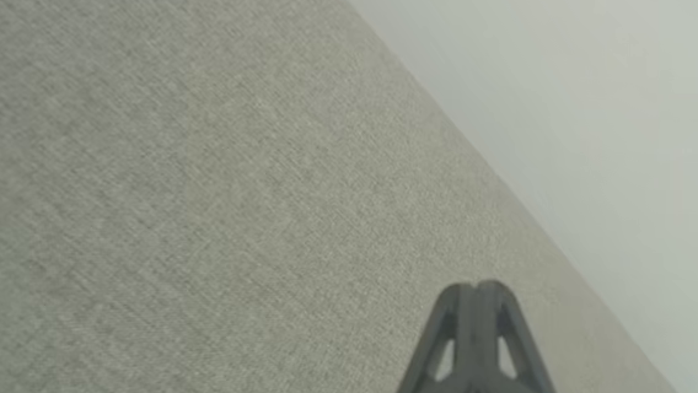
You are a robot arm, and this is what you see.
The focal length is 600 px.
(1) depth from camera for point (x=685, y=265)
Round it.
Solution: approx. 66 centimeters
(2) Give the depth of point (x=205, y=338) relative to the camera. Round it.
Solution: approx. 20 centimeters
(3) Checking: how far is point (x=397, y=313) from point (x=685, y=265)? Round it.
Solution: approx. 55 centimeters
(4) How far is point (x=326, y=221) away from point (x=517, y=98)? Round it.
Solution: approx. 43 centimeters
(5) How far away from the viewer does point (x=517, y=98) sit? Round it.
Solution: approx. 64 centimeters
(6) Work out which of point (x=326, y=221) and point (x=42, y=179) is closer to the camera.
Solution: point (x=42, y=179)
(7) Relative to the camera, is point (x=397, y=313) farther off than point (x=55, y=353)?
Solution: yes
